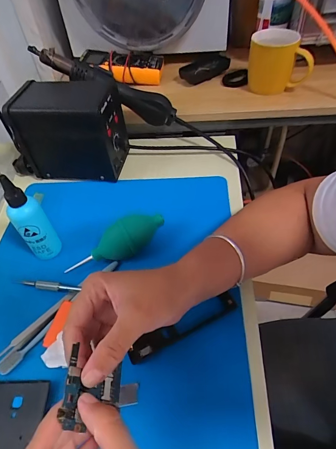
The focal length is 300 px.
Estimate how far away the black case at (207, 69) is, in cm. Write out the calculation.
Edges: (183, 80), (228, 57)
Actual span: about 11.0 cm
Span in the image = sqrt((228 - 183)^2 + (80 - 57)^2) = 51 px
Depth = focal length * actual span / span in the image = 300 * 11.0 / 51 = 64.7 cm
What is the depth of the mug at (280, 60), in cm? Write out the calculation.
Edges: (277, 27), (277, 94)
Actual span: about 12.8 cm
Span in the image = 94 - 27 = 67 px
Depth = focal length * actual span / span in the image = 300 * 12.8 / 67 = 57.3 cm
